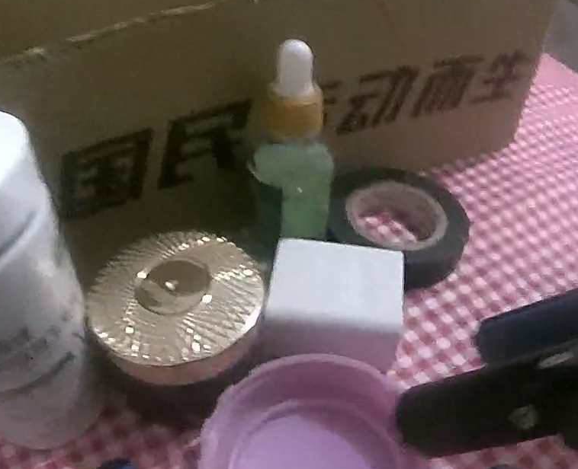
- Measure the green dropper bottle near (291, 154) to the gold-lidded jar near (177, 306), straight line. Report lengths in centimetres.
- 6.6 cm
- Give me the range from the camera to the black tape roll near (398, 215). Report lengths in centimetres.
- 25.9 cm
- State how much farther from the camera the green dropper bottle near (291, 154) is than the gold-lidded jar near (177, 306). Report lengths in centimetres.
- 2.9 cm
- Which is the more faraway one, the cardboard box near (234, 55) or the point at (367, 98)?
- The point at (367, 98)
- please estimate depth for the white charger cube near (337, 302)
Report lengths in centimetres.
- 18.8 cm
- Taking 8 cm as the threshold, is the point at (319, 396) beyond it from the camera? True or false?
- True
